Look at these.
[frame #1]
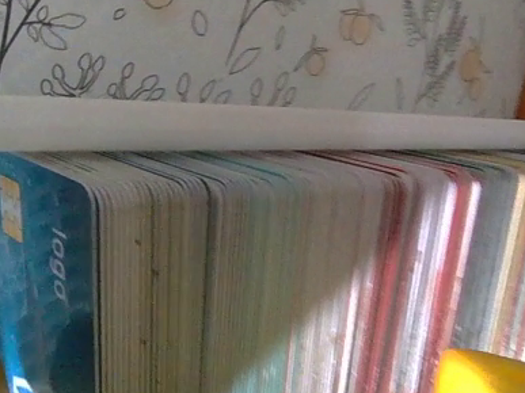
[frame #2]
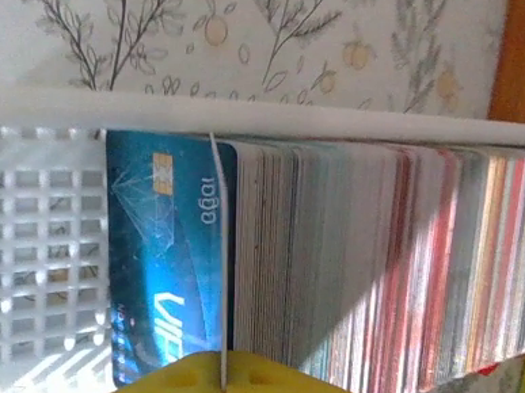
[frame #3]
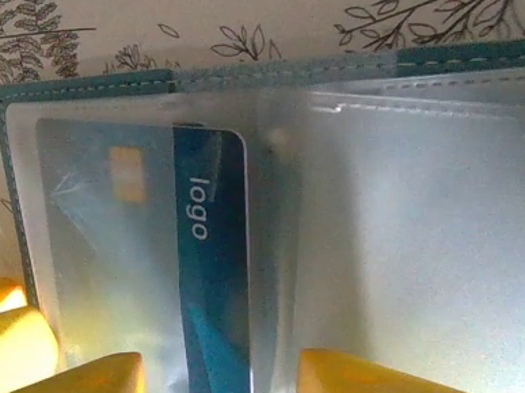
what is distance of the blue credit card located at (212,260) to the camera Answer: 10.2 cm
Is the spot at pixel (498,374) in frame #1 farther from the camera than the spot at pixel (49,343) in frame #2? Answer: no
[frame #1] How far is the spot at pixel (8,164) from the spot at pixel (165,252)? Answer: 3.0 cm
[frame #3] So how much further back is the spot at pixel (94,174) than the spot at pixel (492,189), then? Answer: 3.4 cm
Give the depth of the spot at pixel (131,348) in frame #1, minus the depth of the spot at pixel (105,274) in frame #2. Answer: -8.7 cm
